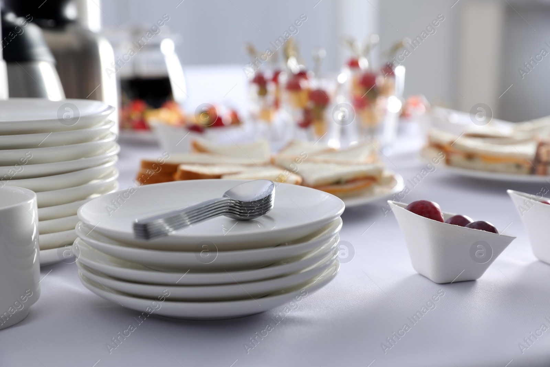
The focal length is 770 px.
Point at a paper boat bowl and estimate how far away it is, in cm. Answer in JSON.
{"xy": [447, 246], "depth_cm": 53.0}
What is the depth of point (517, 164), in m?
0.809
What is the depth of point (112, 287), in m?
0.478
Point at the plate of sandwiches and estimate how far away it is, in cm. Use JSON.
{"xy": [283, 167], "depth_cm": 78.3}
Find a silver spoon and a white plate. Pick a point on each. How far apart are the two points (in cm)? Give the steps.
Silver spoon: pixel (224, 205), depth ≈ 50.2 cm
White plate: pixel (196, 278), depth ≈ 46.2 cm
Difference across the image ≈ 4.5 cm
Depth difference = 50.2 - 46.2 = 4.0 cm
Straight-line distance = √(difference across the image² + depth difference²) = √(4.5² + 4.0²) = 6.0 cm
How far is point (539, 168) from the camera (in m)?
0.794
